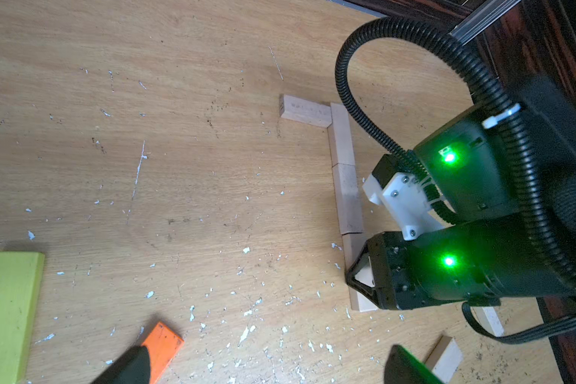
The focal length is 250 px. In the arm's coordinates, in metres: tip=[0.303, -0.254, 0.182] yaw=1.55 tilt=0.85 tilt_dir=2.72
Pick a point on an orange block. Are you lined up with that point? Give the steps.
Orange block: at (162, 347)
Going straight down, the gripper lands at: (189, 321)
Gap right in the picture ≈ -0.024 m
Gap up in the picture ≈ -0.018 m
Picture right, in the arm's axes = (cos(yaw), sin(yaw)) = (cos(1.55), sin(1.55)) = (0.021, 1.000)
Picture up, in the arm's axes = (-sin(yaw), cos(yaw)) = (-1.000, 0.021)
Move = gap right × picture right + gap up × picture up = -0.024 × (0.021, 1.000) + (-0.018) × (-1.000, 0.021) = (0.017, -0.024) m
New position = tip + move = (0.303, -0.254) + (0.017, -0.024) = (0.320, -0.278) m
Distance to move = √(0.017² + (-0.024)²) = 0.029 m
Lined up (within 0.02 m)? 0.029 ≥ 0.02, so no
